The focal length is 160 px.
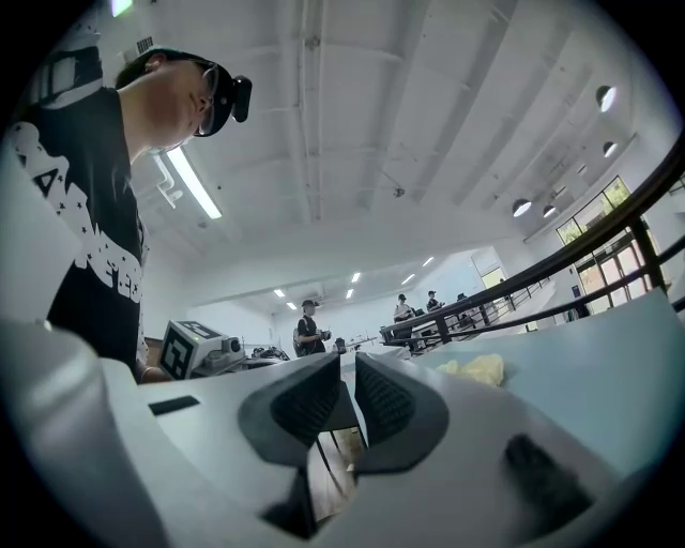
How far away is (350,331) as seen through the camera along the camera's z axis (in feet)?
17.796

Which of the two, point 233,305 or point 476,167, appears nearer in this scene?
point 476,167

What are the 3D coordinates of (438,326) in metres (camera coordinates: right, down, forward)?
(0.803, 0.472, 1.298)

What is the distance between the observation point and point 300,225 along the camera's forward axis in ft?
10.780

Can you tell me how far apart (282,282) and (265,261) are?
545mm

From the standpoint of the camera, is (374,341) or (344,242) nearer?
(344,242)

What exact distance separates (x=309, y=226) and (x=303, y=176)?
3.824ft

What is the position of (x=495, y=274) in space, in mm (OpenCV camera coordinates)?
(4916, 17, 4325)

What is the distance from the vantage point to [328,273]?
301.1cm

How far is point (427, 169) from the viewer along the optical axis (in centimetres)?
304.3

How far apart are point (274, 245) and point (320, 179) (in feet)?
5.109

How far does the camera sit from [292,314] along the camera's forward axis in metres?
5.723

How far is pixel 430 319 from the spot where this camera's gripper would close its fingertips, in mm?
1580

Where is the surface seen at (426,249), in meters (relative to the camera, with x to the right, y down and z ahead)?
(1.820, -0.560, 3.526)

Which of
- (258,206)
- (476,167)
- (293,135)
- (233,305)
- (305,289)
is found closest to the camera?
(293,135)

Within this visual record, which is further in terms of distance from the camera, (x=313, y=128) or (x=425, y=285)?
(x=425, y=285)

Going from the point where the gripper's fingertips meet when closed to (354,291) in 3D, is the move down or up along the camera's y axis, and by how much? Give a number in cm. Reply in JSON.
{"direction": "down", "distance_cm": 57.3}

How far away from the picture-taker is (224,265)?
278.2 cm

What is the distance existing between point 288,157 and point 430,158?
284.2 cm

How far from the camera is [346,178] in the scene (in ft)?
9.151

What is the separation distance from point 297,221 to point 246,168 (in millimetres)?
1484

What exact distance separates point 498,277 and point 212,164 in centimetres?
754.9

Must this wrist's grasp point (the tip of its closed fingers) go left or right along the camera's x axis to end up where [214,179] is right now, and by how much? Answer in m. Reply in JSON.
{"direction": "left", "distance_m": 1.993}

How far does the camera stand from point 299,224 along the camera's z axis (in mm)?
3287

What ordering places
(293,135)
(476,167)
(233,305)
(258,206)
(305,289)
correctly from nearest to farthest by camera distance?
(293,135) → (258,206) → (476,167) → (233,305) → (305,289)

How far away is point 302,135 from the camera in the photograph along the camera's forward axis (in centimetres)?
171.0

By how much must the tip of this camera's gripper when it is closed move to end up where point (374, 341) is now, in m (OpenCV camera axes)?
(0.930, 2.361, 5.354)
